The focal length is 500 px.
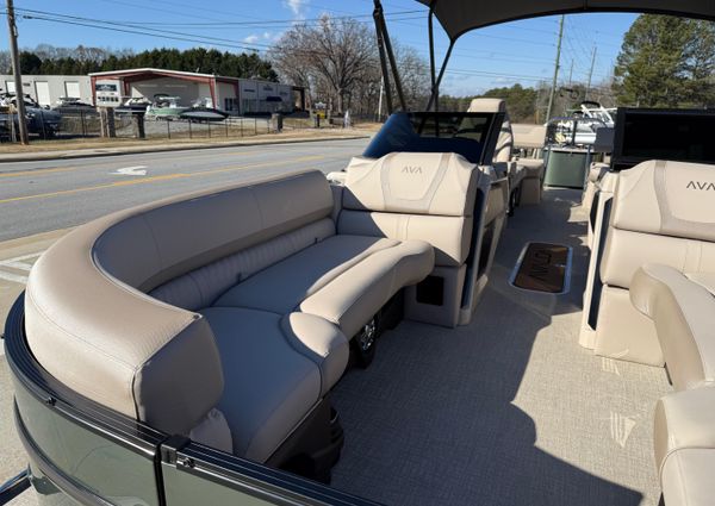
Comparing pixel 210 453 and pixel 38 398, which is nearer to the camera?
pixel 210 453

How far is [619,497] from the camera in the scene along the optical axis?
2.02m

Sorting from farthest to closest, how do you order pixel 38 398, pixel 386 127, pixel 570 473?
1. pixel 386 127
2. pixel 570 473
3. pixel 38 398

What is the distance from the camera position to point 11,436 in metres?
2.25

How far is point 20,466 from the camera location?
81.4 inches

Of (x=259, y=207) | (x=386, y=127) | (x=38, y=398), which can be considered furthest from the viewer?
(x=386, y=127)

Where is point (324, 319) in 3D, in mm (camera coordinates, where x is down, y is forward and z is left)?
(282, 2123, 139)

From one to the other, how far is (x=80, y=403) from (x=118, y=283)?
40 centimetres

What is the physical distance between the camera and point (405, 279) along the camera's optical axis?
9.86 feet

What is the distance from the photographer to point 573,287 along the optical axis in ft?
14.8

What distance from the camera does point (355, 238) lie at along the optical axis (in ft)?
11.8

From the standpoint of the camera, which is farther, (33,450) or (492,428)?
(492,428)

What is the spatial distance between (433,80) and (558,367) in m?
3.93

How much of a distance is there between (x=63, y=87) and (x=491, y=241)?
6678 cm

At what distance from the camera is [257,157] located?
15.5m

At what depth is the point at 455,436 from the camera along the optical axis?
2.37 m

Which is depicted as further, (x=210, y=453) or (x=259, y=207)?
(x=259, y=207)

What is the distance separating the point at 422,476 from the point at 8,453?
5.78ft

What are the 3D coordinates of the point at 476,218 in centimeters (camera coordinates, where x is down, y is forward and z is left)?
(-25, 367, -87)

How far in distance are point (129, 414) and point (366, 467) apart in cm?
131

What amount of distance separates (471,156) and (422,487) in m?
2.99

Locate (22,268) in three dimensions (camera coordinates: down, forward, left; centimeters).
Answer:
(14, 457, 305)

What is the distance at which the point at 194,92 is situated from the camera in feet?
163
